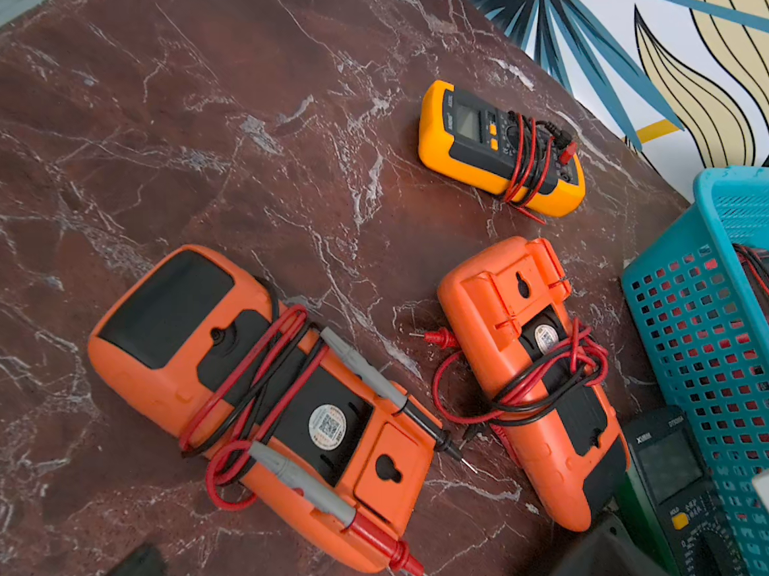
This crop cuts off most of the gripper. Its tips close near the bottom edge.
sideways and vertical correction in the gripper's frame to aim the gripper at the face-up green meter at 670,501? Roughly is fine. Right 21 cm, down 17 cm.
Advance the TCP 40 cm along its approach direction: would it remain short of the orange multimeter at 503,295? No.
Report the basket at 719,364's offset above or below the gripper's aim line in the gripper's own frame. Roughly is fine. Down 9 cm.
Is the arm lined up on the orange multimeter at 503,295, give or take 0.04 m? No.
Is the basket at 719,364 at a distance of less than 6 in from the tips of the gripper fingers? No.
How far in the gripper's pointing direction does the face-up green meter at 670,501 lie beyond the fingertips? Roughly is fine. Approx. 16 cm.
